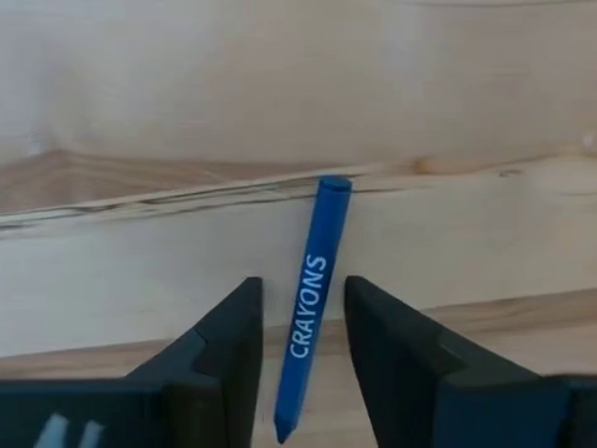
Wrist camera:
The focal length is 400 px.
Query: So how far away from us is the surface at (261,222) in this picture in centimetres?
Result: 9 cm from the camera.
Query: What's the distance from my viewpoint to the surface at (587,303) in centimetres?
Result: That's 11 cm.
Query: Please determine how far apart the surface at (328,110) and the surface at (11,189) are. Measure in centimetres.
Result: Approximately 7 cm.
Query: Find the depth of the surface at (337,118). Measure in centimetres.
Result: Approximately 8 cm.
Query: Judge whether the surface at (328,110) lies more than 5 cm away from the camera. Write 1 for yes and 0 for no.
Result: 1
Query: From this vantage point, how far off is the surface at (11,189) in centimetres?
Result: Depth: 8 cm.
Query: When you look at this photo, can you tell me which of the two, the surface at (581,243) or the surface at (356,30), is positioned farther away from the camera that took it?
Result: The surface at (581,243) is the more distant one.
